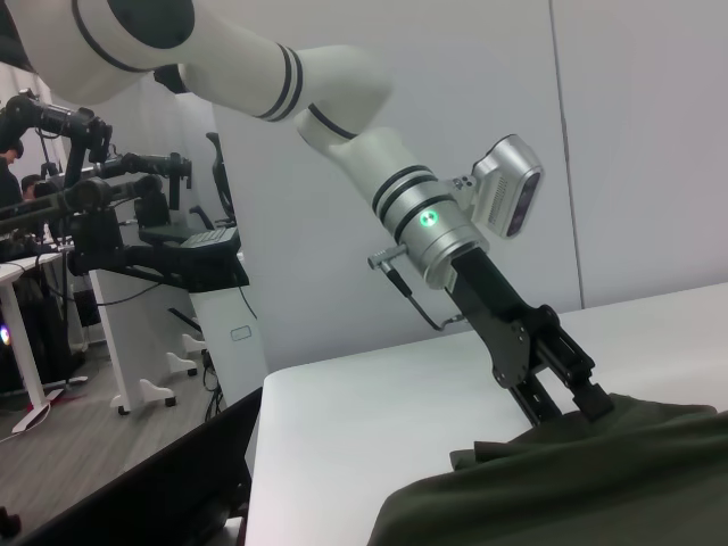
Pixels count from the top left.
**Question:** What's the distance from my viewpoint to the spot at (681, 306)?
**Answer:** 78.1 cm

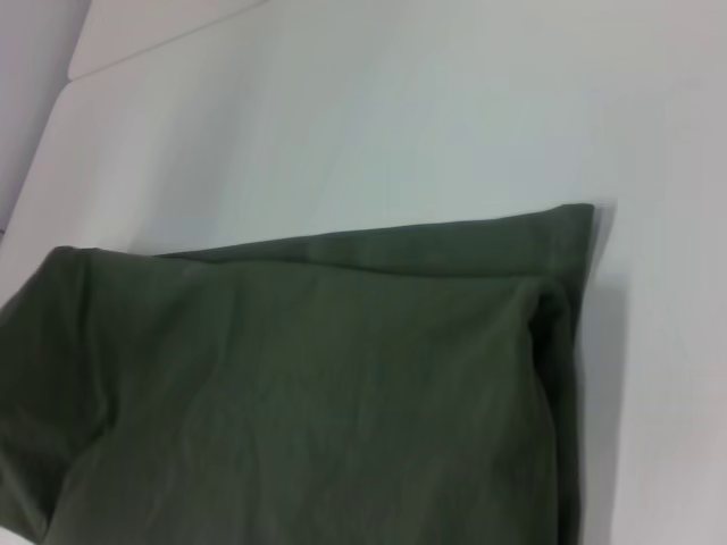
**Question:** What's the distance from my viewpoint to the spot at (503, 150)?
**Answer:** 34.7 cm

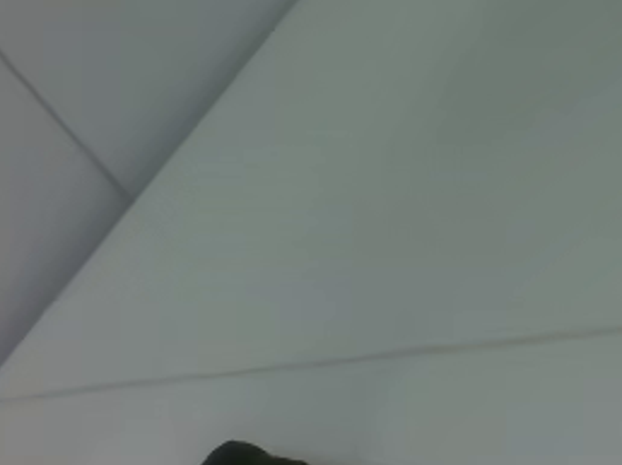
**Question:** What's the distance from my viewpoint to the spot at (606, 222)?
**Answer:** 59.5 cm

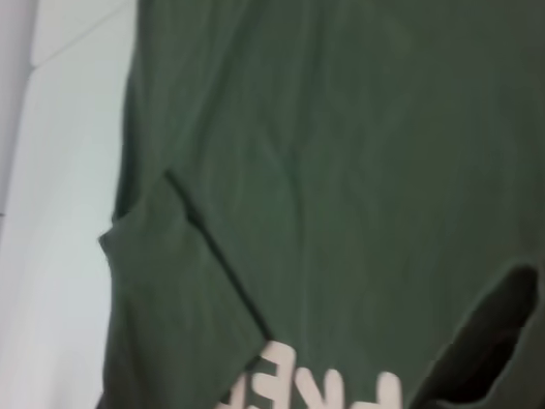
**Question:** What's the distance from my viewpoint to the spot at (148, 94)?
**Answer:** 54.6 cm

